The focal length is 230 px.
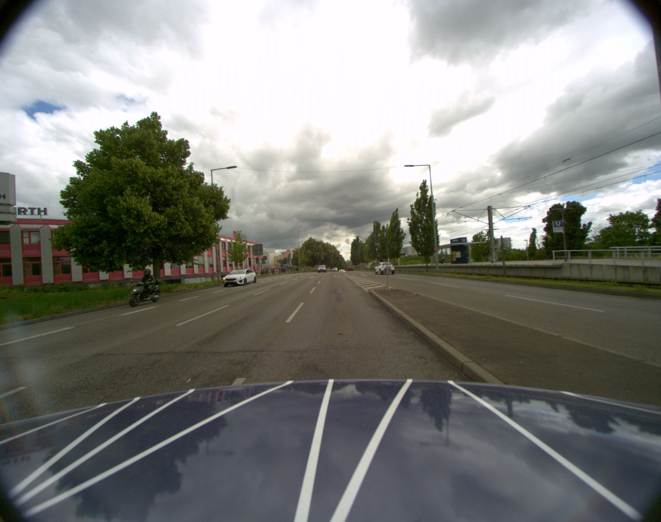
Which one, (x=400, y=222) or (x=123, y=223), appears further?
(x=400, y=222)

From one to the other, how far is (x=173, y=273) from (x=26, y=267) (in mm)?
13029

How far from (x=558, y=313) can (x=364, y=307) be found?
560cm

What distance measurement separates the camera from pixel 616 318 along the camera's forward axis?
19.2 ft

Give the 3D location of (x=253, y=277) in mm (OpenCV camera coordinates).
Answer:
(-7280, 1286, 21479)

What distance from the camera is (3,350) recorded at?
5175 mm

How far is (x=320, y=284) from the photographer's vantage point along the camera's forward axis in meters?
18.0

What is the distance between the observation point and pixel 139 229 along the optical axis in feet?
39.4

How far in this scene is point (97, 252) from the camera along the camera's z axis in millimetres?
12739

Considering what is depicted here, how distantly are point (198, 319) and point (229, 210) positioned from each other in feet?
42.4

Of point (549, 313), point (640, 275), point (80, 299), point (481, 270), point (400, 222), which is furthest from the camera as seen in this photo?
point (400, 222)

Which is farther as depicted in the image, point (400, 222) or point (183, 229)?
point (400, 222)

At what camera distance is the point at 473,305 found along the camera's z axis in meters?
8.15

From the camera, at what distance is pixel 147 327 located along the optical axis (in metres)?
6.76

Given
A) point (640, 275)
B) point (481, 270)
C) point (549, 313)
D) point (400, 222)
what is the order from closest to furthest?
point (549, 313)
point (640, 275)
point (481, 270)
point (400, 222)

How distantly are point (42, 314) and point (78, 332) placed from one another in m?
4.28

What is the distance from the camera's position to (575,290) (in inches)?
383

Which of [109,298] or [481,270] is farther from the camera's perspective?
[481,270]

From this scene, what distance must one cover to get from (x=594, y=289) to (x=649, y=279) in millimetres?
6876

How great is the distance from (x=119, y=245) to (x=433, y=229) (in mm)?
26479

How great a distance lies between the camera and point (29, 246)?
80.9 ft

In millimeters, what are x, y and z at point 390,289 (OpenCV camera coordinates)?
(3422, 1496, 13456)

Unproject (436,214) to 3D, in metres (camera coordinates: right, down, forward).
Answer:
(11.90, -5.58, 26.28)
